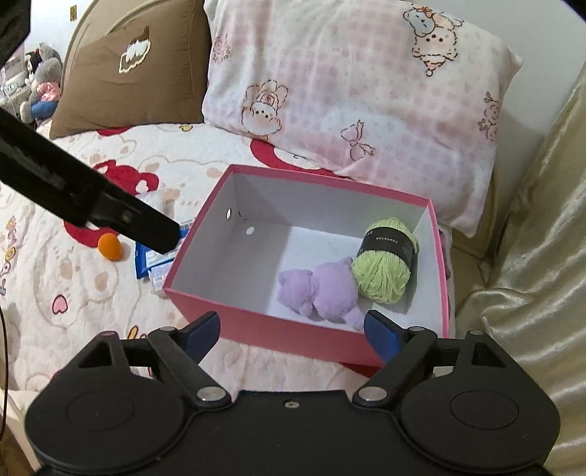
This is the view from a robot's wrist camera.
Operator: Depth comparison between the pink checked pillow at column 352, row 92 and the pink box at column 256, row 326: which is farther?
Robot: pink checked pillow
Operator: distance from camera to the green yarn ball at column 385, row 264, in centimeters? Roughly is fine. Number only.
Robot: 31
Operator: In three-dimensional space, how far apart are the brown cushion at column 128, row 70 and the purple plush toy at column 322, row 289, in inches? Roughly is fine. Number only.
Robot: 29
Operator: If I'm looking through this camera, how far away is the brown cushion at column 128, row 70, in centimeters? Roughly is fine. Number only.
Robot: 50
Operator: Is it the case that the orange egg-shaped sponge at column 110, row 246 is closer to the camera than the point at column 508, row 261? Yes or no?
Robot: Yes
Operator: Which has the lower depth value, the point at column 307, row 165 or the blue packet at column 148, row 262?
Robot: blue packet at column 148, row 262
